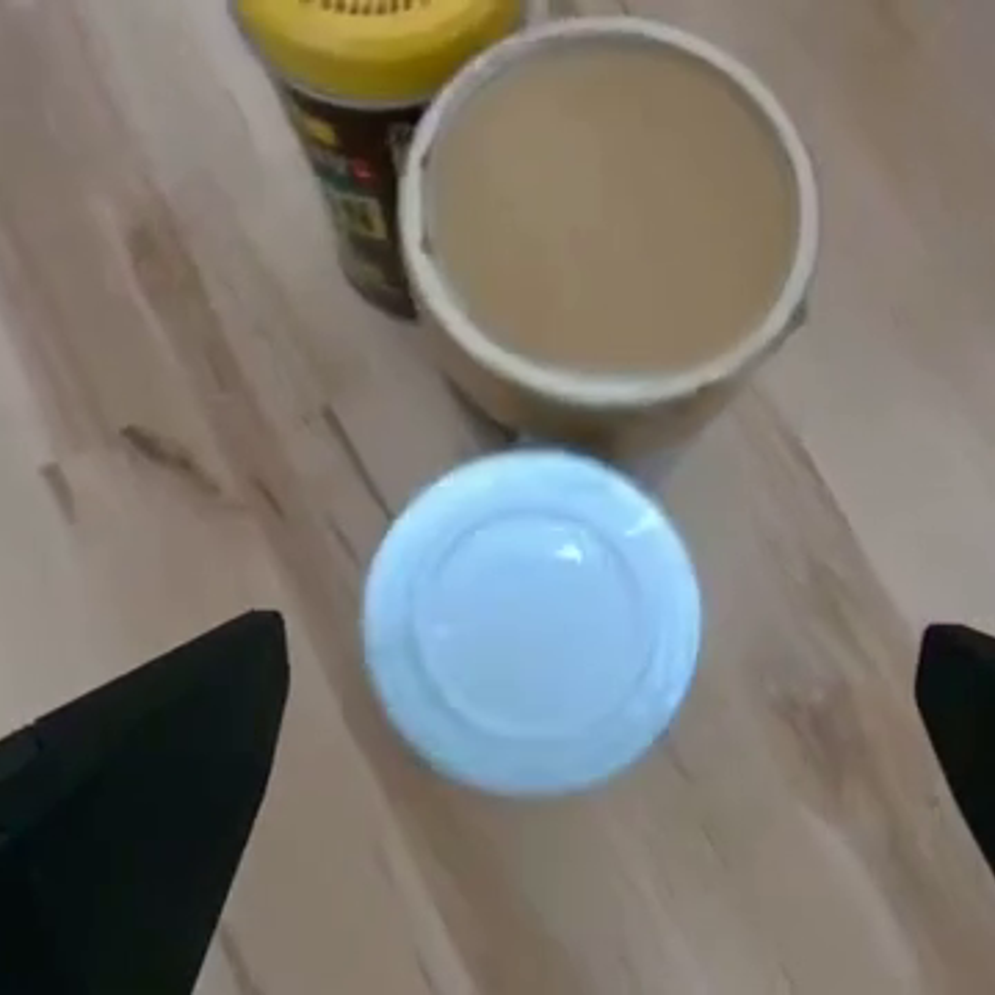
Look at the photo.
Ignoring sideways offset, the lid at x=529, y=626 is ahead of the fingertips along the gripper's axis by 0.8 centimetres.
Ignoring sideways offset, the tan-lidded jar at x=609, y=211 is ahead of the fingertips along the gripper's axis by 3.6 centimetres.
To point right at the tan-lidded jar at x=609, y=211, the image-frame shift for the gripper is up.
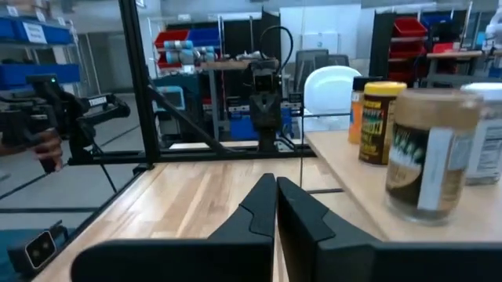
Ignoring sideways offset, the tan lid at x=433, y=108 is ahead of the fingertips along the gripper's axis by 9.2 centimetres.
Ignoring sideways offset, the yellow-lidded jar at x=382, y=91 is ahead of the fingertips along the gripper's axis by 21.8 centimetres.
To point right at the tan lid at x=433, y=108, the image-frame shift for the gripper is up.
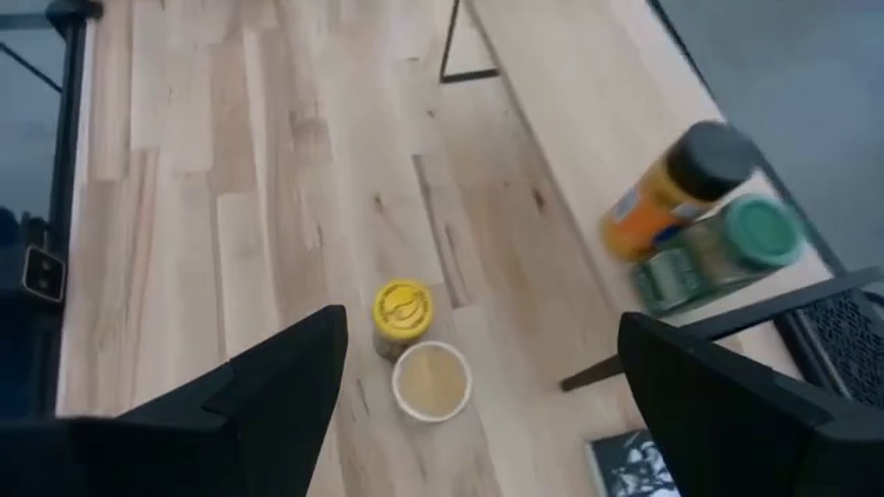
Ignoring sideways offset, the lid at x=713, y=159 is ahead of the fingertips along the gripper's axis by 16.1 centimetres.
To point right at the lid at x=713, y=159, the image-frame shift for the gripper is up.
